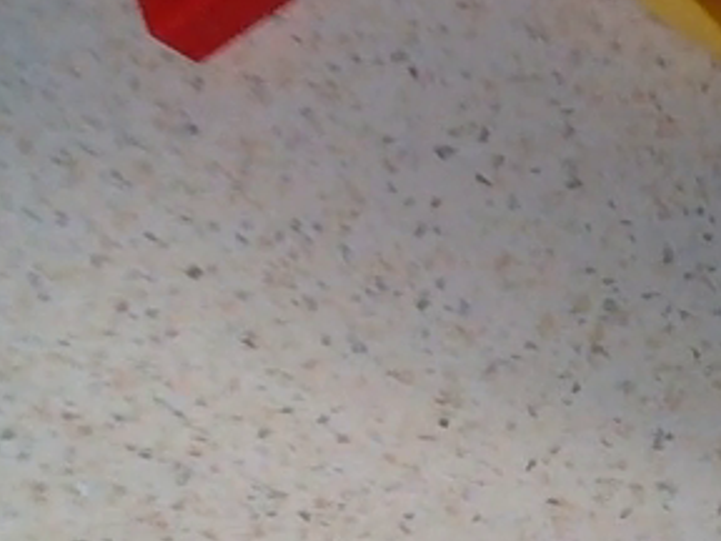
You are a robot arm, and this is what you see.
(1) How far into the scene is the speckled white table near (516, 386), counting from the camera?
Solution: approx. 8.2 inches
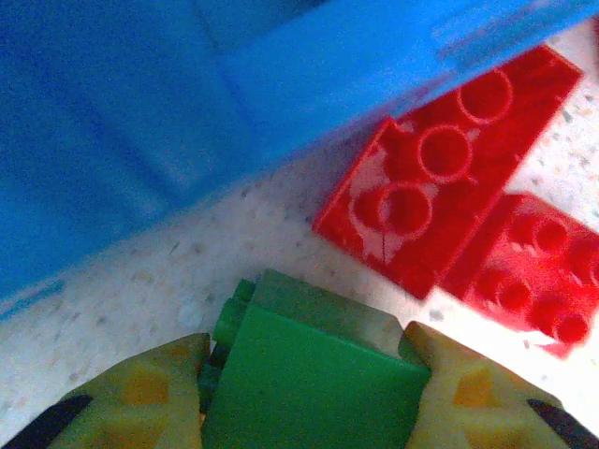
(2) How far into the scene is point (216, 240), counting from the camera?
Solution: approx. 4.1 inches
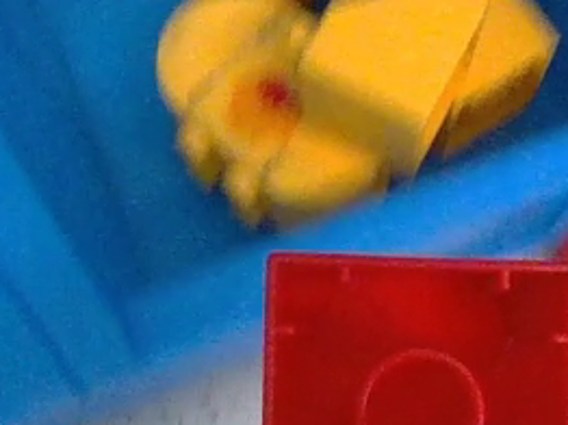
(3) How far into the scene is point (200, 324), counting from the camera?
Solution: approx. 6.6 inches
